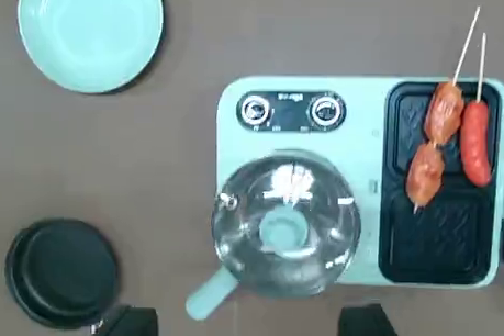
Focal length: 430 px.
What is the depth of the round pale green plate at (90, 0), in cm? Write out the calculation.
Actual span ≈ 19.6 cm
Edges: (18, 15), (163, 15)
Apparent span = 163 - 18 = 145 px
Distance = focal length · actual span / apparent span = 430 · 19.6 / 145 = 58.1 cm
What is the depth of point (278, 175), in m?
0.435
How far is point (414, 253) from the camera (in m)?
0.532
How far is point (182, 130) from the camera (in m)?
0.586
